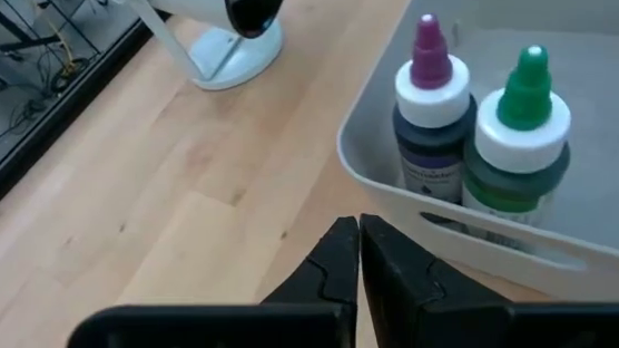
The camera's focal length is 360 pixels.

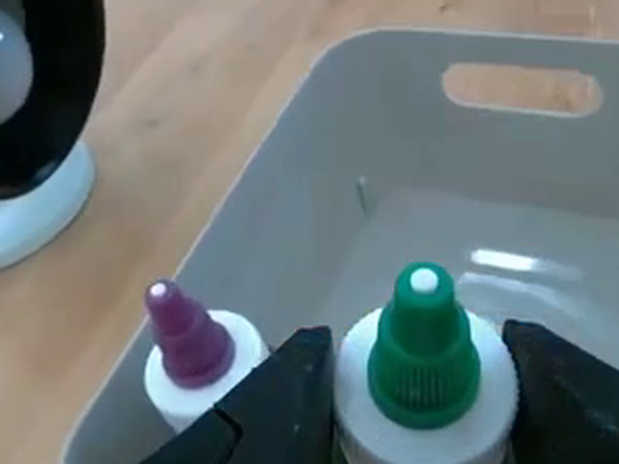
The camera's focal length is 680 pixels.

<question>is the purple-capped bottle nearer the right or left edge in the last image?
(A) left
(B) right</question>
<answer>A</answer>
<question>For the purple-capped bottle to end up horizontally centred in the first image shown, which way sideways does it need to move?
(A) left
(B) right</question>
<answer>A</answer>
